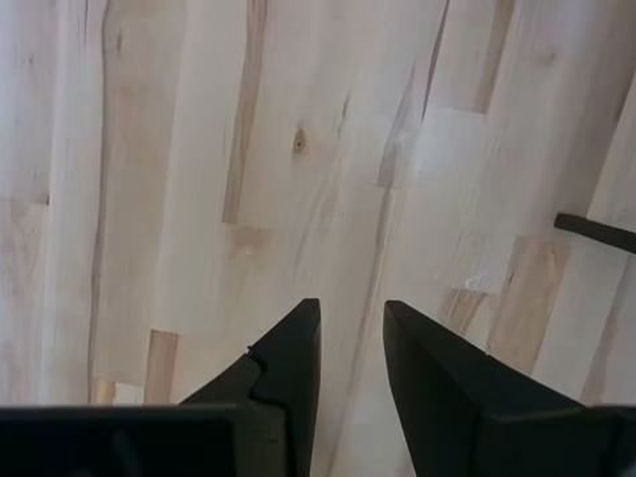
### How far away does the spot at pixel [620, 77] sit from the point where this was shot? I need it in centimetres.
Looks like 30.2 centimetres.

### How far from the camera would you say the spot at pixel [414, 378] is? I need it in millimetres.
That's 82 millimetres.

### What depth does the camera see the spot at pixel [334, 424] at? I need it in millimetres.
Roughly 356 millimetres from the viewpoint.

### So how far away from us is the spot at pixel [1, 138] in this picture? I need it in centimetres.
Depth: 31.9 centimetres.

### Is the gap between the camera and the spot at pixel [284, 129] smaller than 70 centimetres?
Yes

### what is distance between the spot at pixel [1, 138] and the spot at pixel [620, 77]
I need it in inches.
About 17.8 inches.

